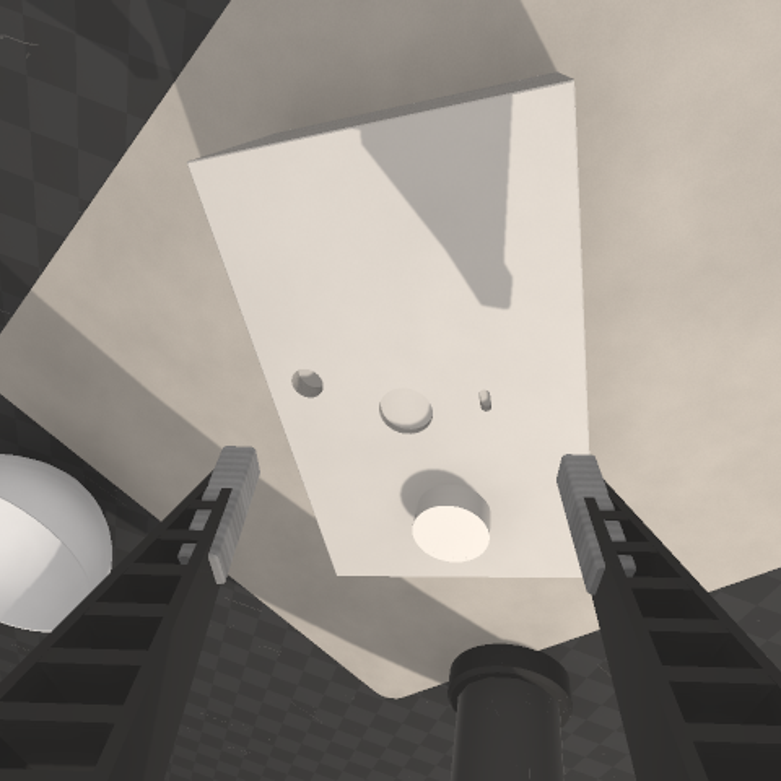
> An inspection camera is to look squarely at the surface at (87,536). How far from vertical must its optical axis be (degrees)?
78°
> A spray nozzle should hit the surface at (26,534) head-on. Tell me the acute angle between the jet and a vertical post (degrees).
40°
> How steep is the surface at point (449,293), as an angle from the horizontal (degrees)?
0°
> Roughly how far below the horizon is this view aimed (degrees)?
57°
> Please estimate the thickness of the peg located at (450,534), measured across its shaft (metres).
0.03 meters
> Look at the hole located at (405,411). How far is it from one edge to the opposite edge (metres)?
0.02 meters
